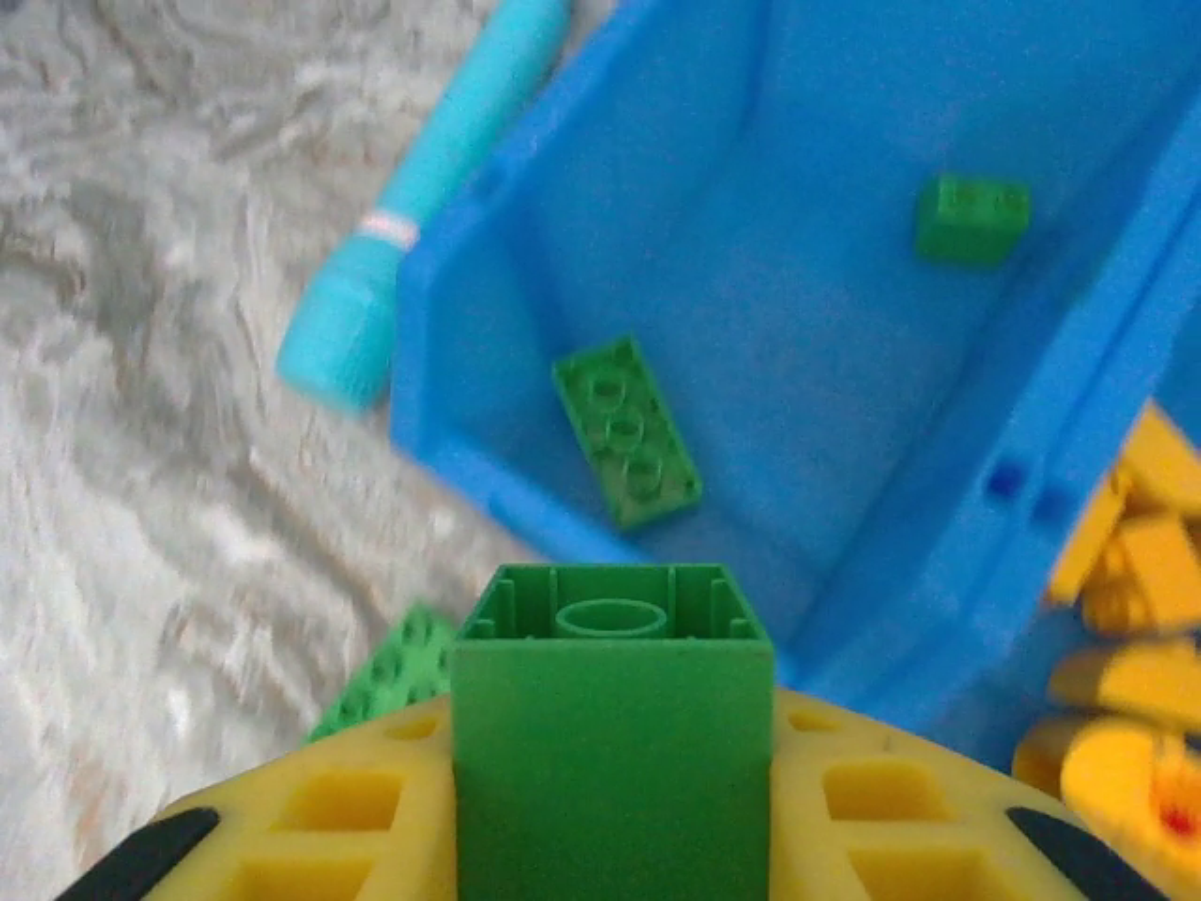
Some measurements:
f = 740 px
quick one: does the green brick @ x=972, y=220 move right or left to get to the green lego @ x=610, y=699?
Left.

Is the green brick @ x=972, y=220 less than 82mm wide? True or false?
True.

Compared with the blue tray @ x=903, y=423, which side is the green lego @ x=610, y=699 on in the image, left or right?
Left.

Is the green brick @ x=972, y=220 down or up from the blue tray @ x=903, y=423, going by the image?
Up.

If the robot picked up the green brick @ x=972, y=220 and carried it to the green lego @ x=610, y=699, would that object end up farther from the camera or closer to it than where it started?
Closer.

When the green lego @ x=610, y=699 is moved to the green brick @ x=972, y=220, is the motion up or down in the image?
Up.

